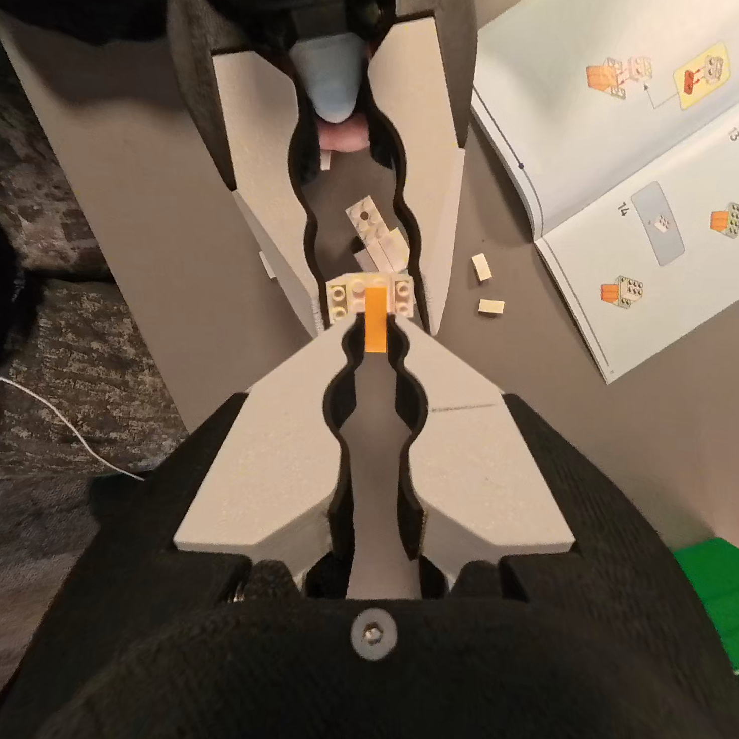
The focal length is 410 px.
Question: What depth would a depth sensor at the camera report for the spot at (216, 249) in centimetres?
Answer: About 24.8 cm

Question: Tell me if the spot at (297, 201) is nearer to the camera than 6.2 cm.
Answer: No

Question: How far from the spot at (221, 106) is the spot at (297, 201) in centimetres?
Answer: About 3.7 cm

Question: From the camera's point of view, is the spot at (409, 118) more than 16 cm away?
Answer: No

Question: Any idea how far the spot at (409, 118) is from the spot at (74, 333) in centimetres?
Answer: About 38.2 cm

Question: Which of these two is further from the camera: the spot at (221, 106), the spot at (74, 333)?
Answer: The spot at (74, 333)

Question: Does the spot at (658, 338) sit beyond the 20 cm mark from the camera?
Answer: Yes

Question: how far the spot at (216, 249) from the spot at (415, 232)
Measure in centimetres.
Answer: About 15.6 cm

